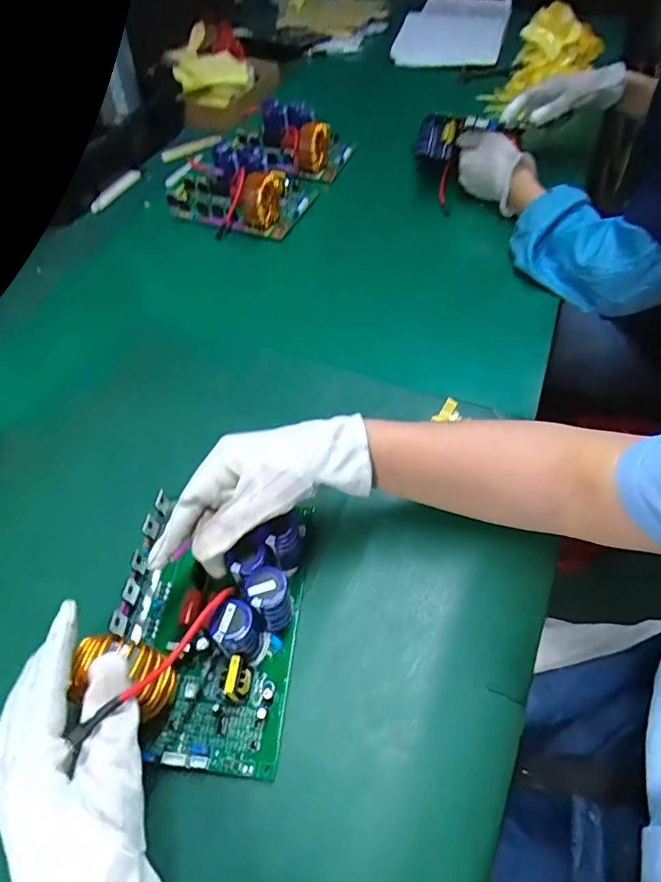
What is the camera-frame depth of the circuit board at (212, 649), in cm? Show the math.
Edges: (295, 509), (257, 779)
Actual size across the view ~ 19.6 cm
Size in the image = sqrt((295 - 257)**2 + (779 - 509)**2) = 273 px
Focal length ~ 520 px
Distance = focal length * actual size / size in the image = 520 * 19.6 / 273 = 37.3 cm
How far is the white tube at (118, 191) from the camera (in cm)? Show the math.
Edges: (90, 211), (139, 170)
Actual size across the view ~ 9.8 cm
Size in the image = sqrt((139 - 90)**2 + (211 - 170)**2) = 64 px
Distance = focal length * actual size / size in the image = 520 * 9.8 / 64 = 79.6 cm
